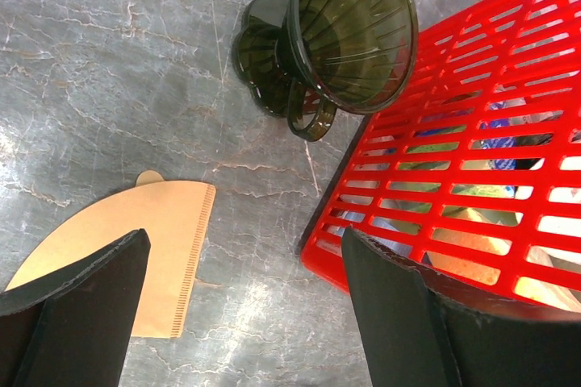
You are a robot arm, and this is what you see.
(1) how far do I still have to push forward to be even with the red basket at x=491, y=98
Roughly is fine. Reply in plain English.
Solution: Moving straight along its axis, the tool tip reaches the level of the red basket at x=491, y=98 after 4in.
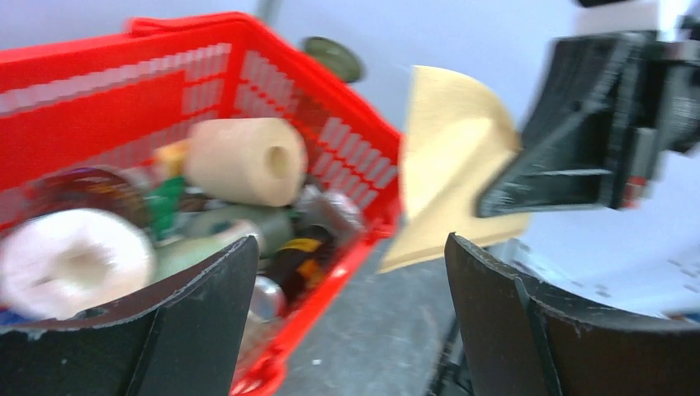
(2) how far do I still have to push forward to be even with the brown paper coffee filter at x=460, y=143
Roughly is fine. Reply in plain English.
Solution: Moving straight along its axis, the tool tip reaches the level of the brown paper coffee filter at x=460, y=143 after 2in.
